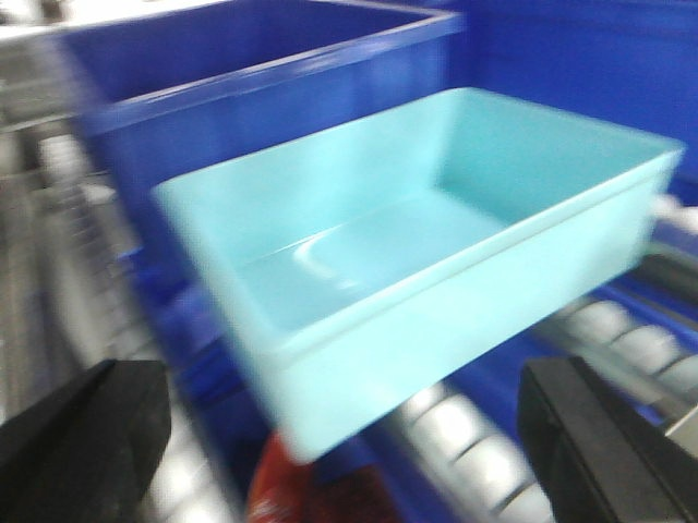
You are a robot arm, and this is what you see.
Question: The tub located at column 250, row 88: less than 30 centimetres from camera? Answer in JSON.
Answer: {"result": false}

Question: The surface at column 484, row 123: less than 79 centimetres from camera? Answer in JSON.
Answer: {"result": true}

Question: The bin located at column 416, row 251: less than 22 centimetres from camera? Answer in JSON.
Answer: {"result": false}

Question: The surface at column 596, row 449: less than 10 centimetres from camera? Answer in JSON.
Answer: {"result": true}

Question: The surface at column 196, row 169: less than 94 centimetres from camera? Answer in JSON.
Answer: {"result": true}

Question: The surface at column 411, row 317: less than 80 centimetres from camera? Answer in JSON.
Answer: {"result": true}

